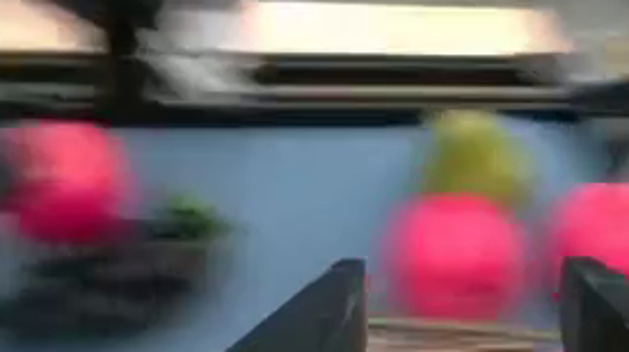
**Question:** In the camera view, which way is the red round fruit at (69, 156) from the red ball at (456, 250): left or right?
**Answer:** Left.

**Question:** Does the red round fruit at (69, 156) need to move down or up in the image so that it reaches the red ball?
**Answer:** Down.

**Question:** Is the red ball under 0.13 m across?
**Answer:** Yes.

